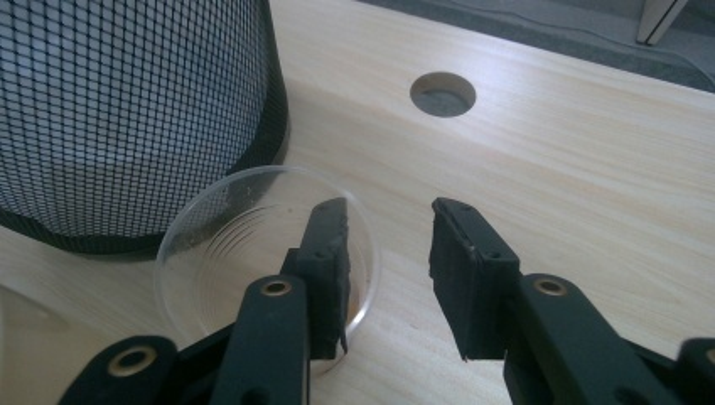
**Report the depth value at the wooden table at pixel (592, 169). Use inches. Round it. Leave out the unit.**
10

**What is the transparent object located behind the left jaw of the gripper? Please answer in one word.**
Cup

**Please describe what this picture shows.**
The picture shows a black two-jaw gripper above a light wood-grain tabletop, with a clear plastic cup and a black mesh container on the left and a hole in the surface near the top.

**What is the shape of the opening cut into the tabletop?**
It is round.

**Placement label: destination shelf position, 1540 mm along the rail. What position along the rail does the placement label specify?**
The placement label specifies a position of 1540 mm along the rail.

